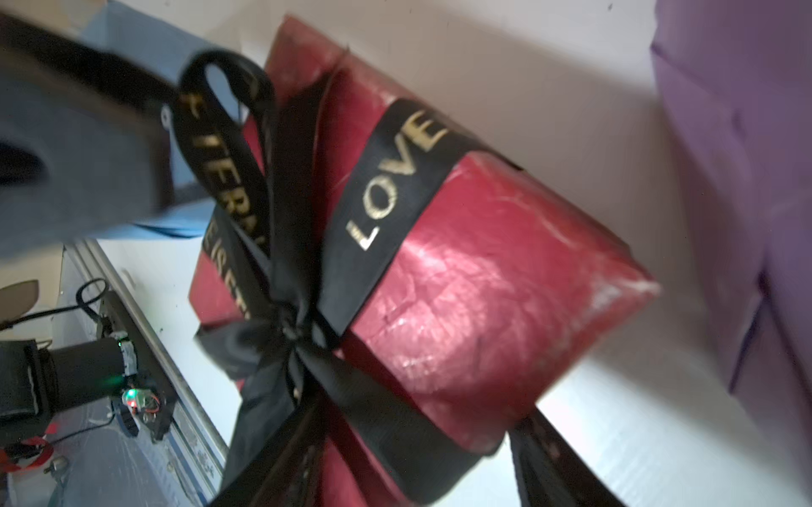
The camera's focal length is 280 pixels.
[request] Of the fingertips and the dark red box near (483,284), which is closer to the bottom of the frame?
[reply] the fingertips
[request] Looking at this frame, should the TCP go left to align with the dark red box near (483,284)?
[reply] nope
